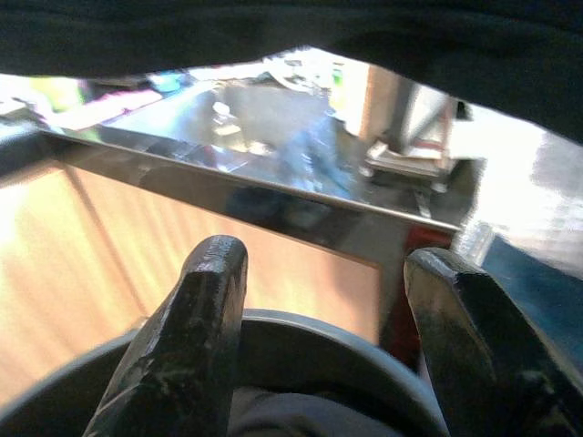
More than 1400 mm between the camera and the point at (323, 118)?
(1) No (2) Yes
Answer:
1
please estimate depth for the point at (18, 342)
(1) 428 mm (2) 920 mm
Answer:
2
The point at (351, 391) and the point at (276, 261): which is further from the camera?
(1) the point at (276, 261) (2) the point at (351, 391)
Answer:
1
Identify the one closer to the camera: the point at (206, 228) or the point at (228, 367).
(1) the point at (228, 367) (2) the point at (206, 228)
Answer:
1
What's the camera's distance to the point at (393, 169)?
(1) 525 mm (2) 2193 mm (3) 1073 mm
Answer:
1
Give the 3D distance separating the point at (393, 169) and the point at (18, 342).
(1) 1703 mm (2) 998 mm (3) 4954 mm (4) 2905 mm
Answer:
2
